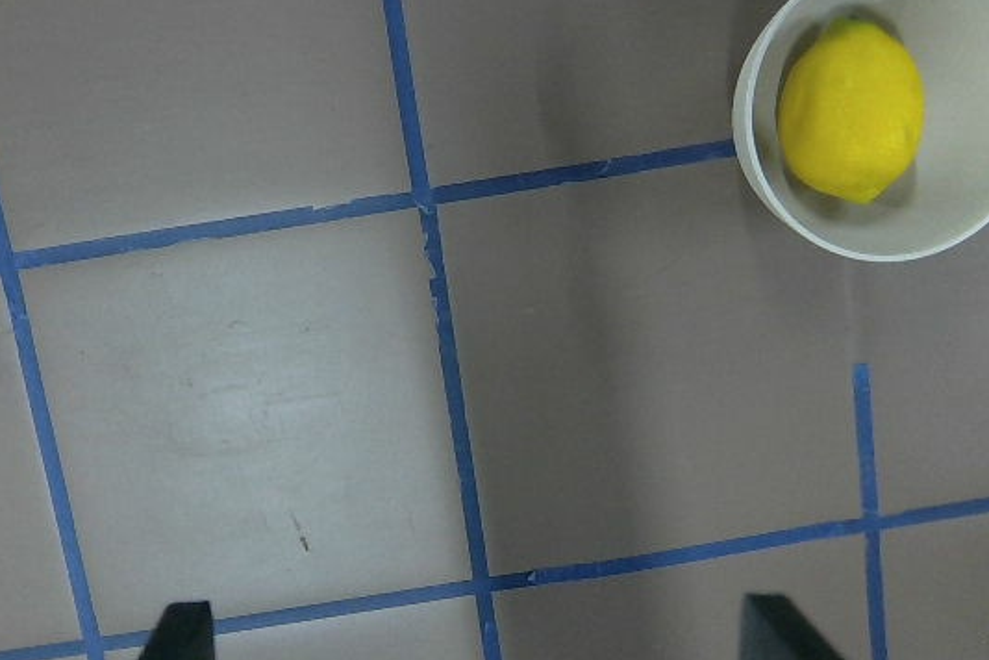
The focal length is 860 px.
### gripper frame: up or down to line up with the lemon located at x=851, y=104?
You'd move up.

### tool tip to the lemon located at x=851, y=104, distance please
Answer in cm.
Estimated at 37.7 centimeters.

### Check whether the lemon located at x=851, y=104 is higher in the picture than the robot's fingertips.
Yes.

